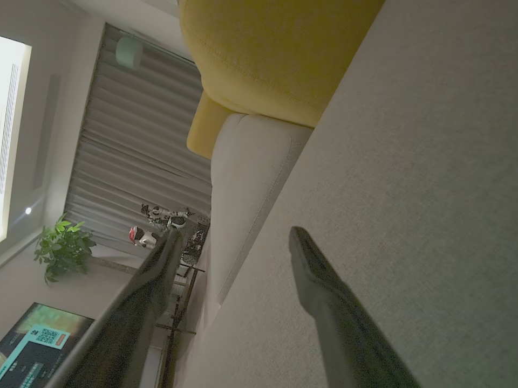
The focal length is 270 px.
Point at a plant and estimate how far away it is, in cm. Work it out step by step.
Location: (65, 243)
Opposite edges: (39, 261), (91, 235)
Apparent span = √((91 - 39)² + (261 - 235)²) = 58 px
Actual span ≈ 70.7 cm
Distance = focal length × actual span / apparent span = 270 × 70.7 / 58 = 329.1 cm
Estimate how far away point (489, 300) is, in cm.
13.2
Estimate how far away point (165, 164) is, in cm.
391.4
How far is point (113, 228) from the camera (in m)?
4.26
